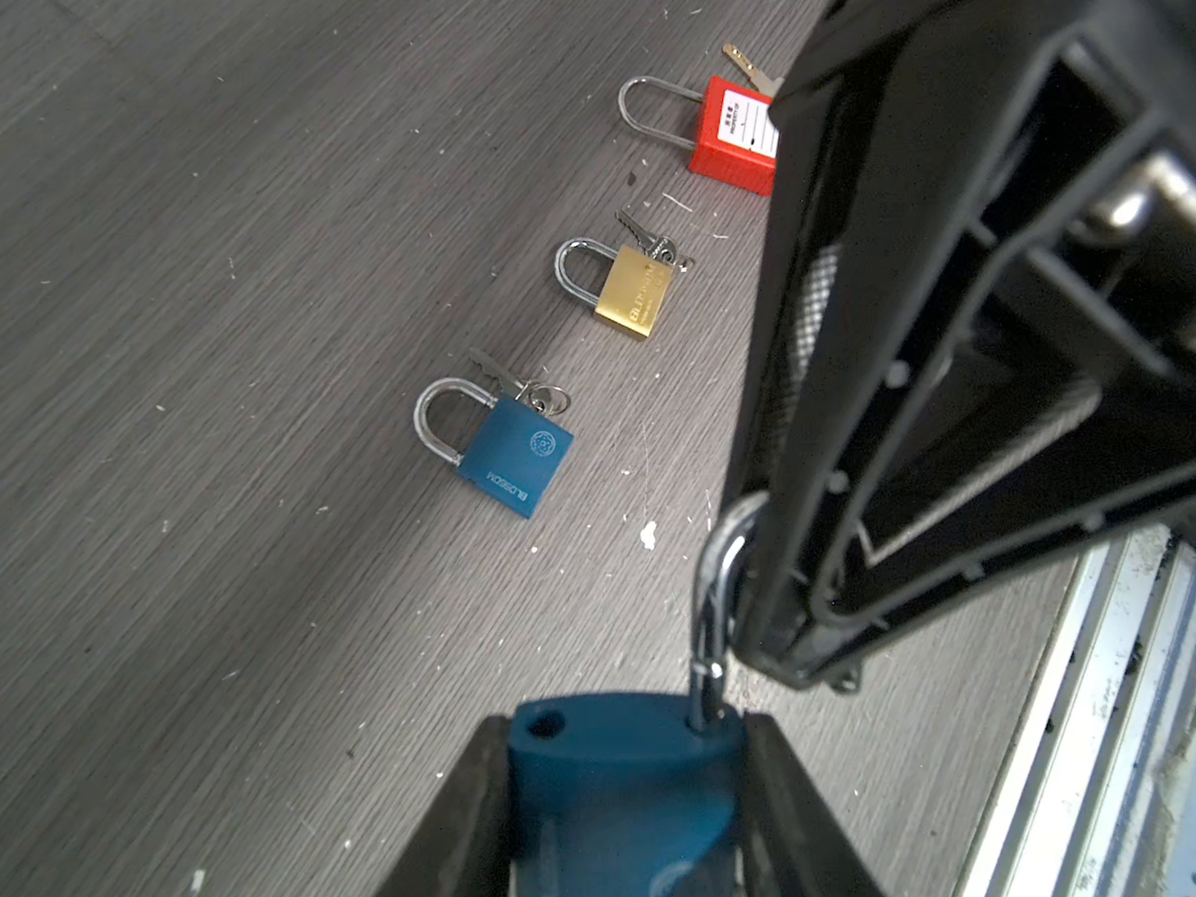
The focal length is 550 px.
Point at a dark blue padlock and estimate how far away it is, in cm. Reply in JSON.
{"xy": [621, 785], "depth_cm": 8.1}
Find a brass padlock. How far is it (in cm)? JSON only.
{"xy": [643, 272], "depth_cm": 25.4}
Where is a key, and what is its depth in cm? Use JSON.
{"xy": [758, 78], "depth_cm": 30.0}
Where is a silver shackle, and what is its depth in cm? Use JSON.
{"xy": [441, 385], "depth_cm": 22.7}
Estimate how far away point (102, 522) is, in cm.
20.1
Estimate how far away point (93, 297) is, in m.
0.215
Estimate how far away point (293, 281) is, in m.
0.231
